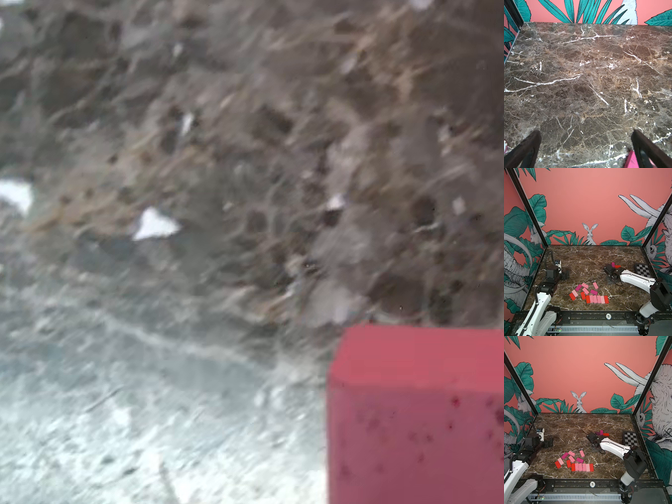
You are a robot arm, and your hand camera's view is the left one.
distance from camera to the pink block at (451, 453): 0.074 meters
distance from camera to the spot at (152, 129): 0.152 meters
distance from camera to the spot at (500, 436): 0.072 meters
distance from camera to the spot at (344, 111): 0.146 meters
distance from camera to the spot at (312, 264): 0.153 meters
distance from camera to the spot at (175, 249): 0.156 meters
